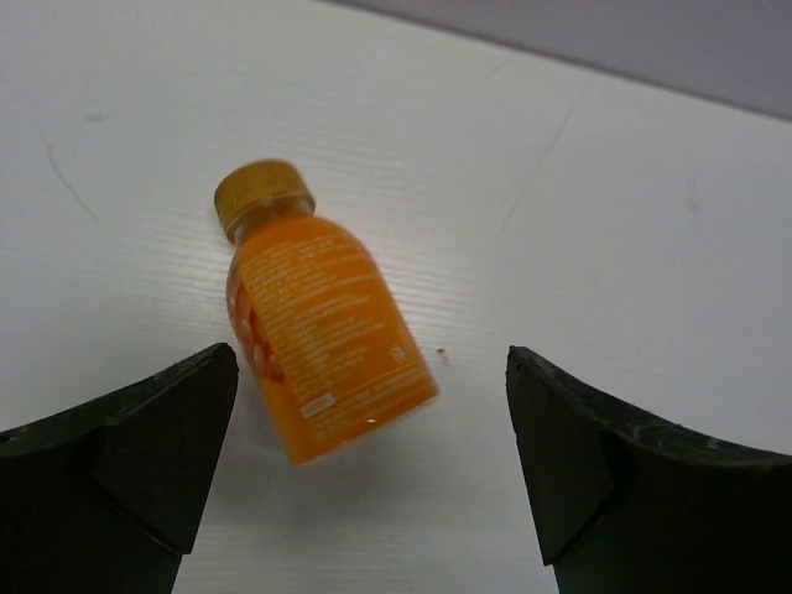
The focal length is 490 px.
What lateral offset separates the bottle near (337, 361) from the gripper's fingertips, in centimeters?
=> 1.1 centimeters to the left
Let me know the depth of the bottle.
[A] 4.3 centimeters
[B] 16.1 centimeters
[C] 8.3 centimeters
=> B
